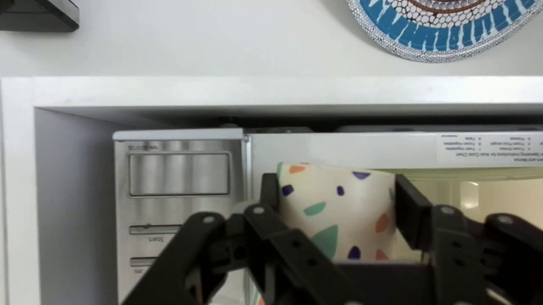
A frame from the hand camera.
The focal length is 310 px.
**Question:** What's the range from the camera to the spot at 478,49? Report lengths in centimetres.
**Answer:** It's about 60.3 centimetres away.

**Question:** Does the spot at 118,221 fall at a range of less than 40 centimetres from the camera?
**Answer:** Yes

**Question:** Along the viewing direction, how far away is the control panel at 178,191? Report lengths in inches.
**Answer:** Its depth is about 8.3 inches.

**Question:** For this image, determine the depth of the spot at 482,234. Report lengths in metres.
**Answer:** 0.115 metres.

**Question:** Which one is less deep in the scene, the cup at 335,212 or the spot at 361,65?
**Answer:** Closer: the cup at 335,212

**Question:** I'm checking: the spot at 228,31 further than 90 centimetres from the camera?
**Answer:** No

